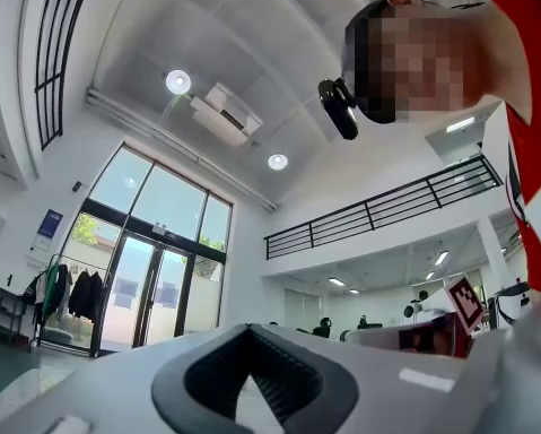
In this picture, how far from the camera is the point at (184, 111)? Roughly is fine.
395 cm.
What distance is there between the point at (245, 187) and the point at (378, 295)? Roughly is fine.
687 cm.
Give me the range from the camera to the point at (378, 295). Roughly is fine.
622 cm.
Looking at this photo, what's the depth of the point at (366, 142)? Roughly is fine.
470 cm.
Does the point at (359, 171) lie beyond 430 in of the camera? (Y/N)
N.
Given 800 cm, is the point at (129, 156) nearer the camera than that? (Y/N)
Y.
